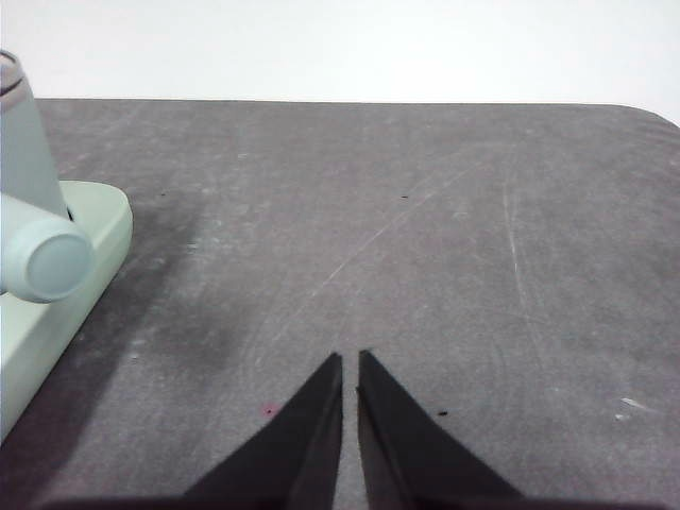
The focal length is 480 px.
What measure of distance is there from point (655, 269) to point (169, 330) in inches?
13.55

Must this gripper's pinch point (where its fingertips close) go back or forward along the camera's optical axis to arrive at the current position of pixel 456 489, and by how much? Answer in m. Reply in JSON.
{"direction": "back", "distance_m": 0.056}

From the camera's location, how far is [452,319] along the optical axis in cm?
30.7

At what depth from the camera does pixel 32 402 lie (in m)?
0.249

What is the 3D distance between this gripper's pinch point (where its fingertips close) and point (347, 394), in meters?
0.141

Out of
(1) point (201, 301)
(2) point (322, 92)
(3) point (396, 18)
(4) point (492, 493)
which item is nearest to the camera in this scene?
(4) point (492, 493)

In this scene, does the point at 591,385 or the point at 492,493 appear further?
the point at 591,385

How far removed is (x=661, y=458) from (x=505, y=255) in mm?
172

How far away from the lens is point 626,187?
470mm

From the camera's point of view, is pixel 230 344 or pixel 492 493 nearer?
pixel 492 493

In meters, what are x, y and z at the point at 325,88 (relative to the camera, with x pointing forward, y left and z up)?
(0.670, 0.032, 0.231)

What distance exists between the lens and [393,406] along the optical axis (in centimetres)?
9.1

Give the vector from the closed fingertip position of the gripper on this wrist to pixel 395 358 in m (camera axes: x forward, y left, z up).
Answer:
(0.156, -0.027, -0.032)

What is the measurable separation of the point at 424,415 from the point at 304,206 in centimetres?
35.1

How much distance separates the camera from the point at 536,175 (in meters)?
0.487

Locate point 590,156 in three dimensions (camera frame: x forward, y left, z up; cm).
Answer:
(53.0, -26.6, 10.7)

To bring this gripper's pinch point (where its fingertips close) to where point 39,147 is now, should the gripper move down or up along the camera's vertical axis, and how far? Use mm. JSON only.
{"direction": "up", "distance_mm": 85}

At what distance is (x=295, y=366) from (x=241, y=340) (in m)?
0.039

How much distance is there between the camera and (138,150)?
1.720 ft

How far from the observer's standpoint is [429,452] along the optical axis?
76mm

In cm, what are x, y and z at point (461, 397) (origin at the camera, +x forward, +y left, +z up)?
(25.6, -6.0, -7.7)

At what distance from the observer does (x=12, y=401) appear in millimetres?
206

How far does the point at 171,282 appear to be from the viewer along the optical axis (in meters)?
0.335

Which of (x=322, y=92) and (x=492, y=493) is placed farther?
(x=322, y=92)

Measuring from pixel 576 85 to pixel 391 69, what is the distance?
0.256 m

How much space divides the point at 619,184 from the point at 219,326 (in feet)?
1.331

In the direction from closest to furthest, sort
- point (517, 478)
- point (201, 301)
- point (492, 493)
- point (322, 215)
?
1. point (492, 493)
2. point (517, 478)
3. point (201, 301)
4. point (322, 215)
